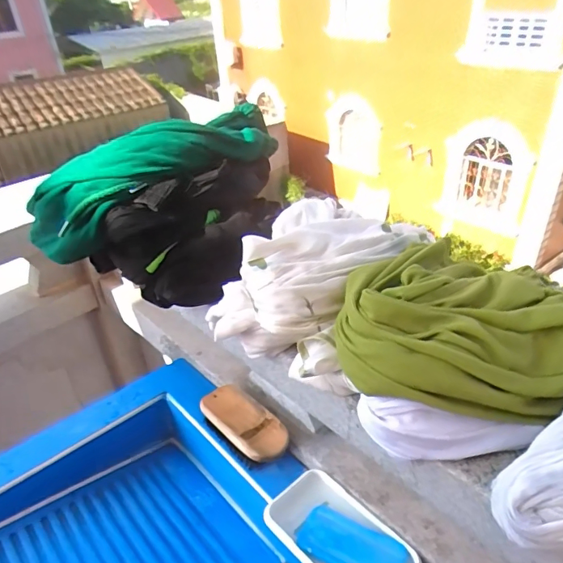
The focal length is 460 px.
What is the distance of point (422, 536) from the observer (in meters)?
0.460

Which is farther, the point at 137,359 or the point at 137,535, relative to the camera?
the point at 137,359

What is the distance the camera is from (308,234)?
16.31 inches

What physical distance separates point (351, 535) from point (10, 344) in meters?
0.676

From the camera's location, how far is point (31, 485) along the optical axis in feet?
1.811

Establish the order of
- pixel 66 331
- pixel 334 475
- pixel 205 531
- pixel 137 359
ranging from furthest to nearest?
pixel 137 359 > pixel 66 331 > pixel 205 531 > pixel 334 475

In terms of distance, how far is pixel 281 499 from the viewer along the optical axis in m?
0.503

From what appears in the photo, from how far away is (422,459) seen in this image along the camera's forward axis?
35.0cm

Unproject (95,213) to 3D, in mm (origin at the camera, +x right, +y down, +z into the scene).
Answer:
(-185, -67, 453)

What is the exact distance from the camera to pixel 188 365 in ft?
2.269

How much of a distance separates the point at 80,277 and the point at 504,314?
2.459 ft

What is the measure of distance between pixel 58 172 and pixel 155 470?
16.65 inches

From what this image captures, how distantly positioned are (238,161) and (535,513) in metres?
0.435

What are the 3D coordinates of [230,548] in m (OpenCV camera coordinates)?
(-0.063, 0.331, 0.560)

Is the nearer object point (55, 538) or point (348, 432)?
point (348, 432)

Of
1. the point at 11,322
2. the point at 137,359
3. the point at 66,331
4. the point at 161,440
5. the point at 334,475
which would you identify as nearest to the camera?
the point at 334,475

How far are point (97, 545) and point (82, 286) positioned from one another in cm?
48.3

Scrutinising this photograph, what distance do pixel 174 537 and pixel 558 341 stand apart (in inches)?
19.02

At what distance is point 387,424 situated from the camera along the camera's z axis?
344mm

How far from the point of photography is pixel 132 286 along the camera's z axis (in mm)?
851

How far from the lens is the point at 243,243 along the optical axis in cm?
40.6

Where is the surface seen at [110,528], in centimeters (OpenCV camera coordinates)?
(-21.2, 30.6, 55.6)

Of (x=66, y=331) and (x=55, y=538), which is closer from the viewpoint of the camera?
(x=55, y=538)
